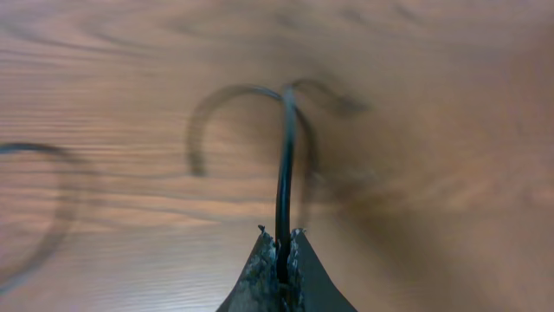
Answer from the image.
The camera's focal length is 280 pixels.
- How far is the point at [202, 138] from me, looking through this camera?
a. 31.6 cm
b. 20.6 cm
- a
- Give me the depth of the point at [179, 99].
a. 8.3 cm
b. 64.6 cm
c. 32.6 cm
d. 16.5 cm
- c
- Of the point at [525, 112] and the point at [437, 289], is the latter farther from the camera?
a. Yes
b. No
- b
